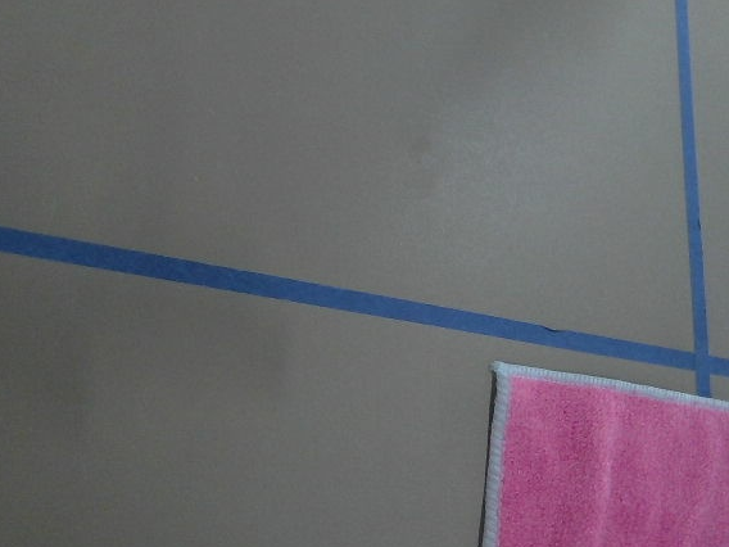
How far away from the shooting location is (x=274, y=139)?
0.28 m

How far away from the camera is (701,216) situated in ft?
1.15

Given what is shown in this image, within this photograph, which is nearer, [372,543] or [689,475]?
[372,543]

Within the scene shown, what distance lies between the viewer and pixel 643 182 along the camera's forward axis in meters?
0.34

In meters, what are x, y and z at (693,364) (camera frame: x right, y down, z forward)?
(0.182, 0.050, 0.325)

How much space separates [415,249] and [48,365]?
0.17 m

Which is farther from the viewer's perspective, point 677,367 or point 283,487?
point 677,367

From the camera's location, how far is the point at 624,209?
0.33 m

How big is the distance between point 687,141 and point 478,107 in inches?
5.62

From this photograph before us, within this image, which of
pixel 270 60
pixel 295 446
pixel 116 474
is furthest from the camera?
pixel 270 60

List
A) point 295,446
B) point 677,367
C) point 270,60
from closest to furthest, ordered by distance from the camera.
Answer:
point 295,446
point 270,60
point 677,367

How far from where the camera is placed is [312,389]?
0.26 meters

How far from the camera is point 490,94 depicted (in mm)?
325

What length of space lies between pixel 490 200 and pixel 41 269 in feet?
0.69

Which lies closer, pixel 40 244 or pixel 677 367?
pixel 40 244

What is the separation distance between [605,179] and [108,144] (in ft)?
0.85

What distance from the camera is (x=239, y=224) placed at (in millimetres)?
270

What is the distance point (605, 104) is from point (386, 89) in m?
0.14

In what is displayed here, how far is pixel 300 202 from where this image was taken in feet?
0.92

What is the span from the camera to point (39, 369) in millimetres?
235

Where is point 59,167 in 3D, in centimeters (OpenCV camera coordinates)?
(-12.8, -4.5, 25.3)

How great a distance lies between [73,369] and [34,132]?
3.98 inches

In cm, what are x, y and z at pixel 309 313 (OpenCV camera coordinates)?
(-2.5, 1.8, 27.0)
